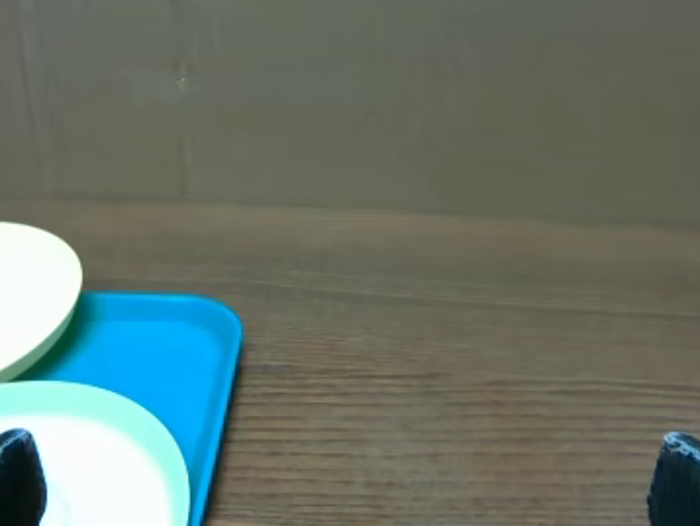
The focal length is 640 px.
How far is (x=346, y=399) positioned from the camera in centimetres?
38.7

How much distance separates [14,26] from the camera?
0.565m

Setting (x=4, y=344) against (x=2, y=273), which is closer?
(x=4, y=344)

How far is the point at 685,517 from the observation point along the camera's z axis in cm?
8.8

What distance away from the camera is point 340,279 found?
1.679 ft

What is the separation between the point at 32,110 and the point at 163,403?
14.88 inches

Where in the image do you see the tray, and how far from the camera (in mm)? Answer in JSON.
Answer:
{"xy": [163, 344], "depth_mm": 424}

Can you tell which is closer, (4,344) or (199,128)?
(4,344)

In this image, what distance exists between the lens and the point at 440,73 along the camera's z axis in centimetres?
56.9

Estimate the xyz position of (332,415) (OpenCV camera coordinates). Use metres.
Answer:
(-0.010, 0.088, 0.375)

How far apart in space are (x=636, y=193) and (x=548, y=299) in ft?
0.640

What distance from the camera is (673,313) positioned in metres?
0.486

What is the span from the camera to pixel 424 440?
35.9 cm

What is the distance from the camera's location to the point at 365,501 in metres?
0.320

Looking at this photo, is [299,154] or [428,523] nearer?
[428,523]

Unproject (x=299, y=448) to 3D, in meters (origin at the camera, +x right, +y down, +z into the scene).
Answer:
(-0.028, 0.100, 0.350)

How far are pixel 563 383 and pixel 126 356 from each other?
0.280 metres

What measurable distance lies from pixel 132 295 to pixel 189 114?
22.0 centimetres

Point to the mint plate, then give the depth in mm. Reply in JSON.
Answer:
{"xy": [114, 452], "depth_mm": 327}
